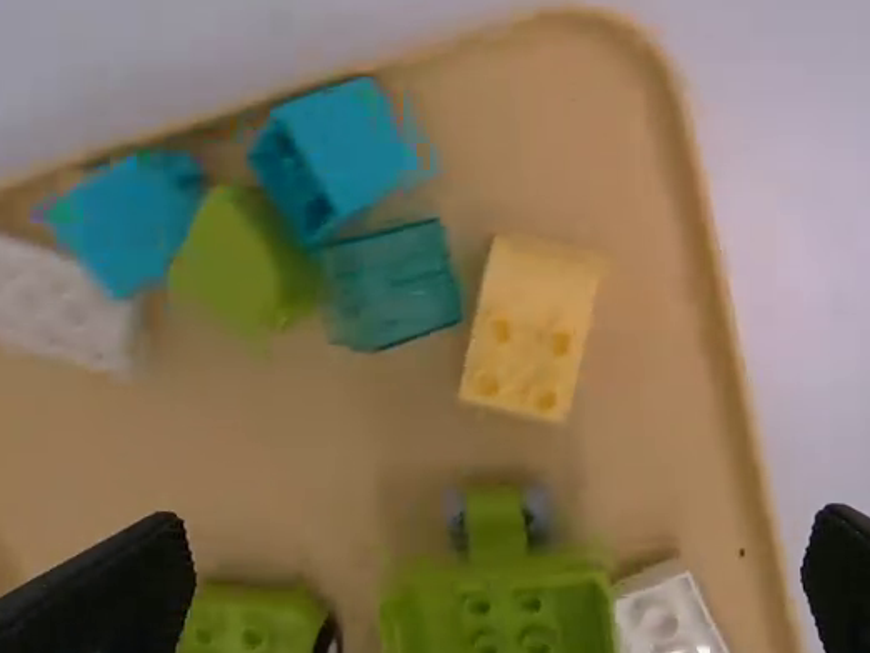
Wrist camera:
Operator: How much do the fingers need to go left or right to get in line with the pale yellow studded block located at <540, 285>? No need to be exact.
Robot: 1 centimeter to the right.
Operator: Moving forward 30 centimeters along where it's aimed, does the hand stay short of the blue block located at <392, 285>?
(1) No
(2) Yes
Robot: 1
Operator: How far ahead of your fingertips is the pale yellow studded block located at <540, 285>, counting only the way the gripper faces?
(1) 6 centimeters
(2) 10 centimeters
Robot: 2
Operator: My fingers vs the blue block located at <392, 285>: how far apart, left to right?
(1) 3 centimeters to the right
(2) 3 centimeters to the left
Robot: 2
